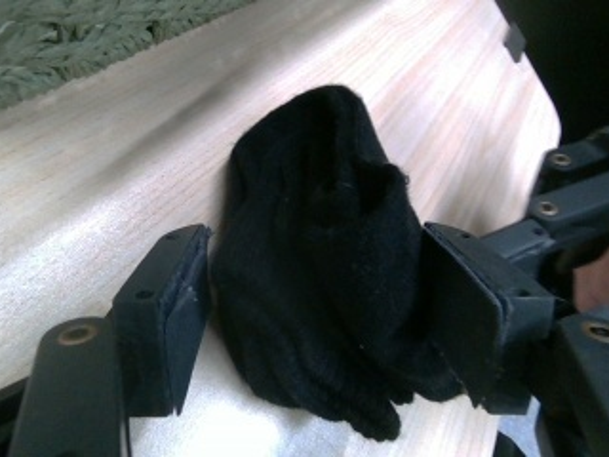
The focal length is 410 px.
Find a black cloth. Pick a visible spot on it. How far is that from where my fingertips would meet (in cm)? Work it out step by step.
Where the fingertips would meet: pixel (312, 252), depth ≈ 11.2 cm
Black cloth: pixel (333, 355), depth ≈ 8.7 cm
Forward = object depth − fingertip depth = 8.7 − 11.2 = -2.5 cm
Right of the fingertips ≈ 0.2 cm
Down from the fingertips ≈ 2.0 cm
Straight-line distance = √(forward² + right² + down²) = √((-2.5)² + 0.2² + 2.0²) = 3.2 cm
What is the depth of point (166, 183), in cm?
11.0
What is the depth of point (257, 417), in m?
0.108
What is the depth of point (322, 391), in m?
0.088
